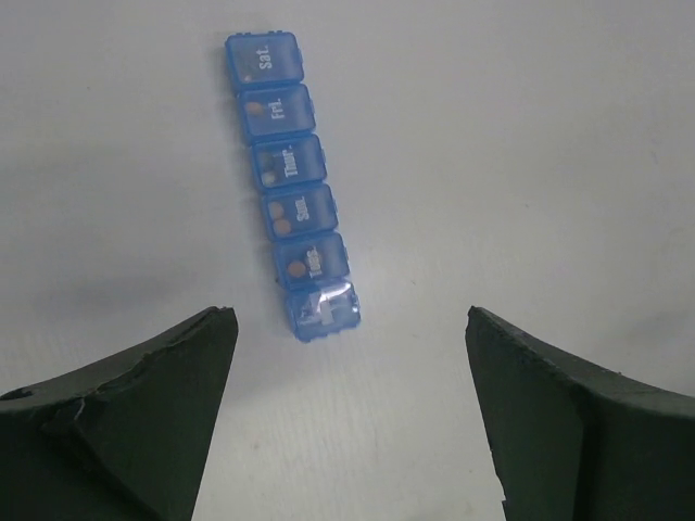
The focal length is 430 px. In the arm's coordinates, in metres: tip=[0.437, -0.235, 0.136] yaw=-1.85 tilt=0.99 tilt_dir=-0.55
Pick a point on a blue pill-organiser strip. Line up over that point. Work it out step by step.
Blue pill-organiser strip: at (266, 70)
Spot straight below the gripper: (289, 307)
Gap right in the image ≈ -0.017 m
Gap up in the image ≈ 0.127 m
Image right, in the arm's axes = (cos(yaw), sin(yaw)) = (cos(-1.85), sin(-1.85)) = (-0.276, -0.961)
Image up, in the arm's axes = (-sin(yaw), cos(yaw)) = (0.961, -0.276)
Move = gap right · image right + gap up · image up = -0.017 · (-0.276, -0.961) + 0.127 · (0.961, -0.276) = (0.127, -0.019) m
Goal = tip + move = (0.437, -0.235) + (0.127, -0.019) = (0.564, -0.254) m
Distance to move = √(0.127² + (-0.019)²) = 0.128 m
Lined up before the move (within 0.02 m)? 0.128 ≥ 0.02, so no
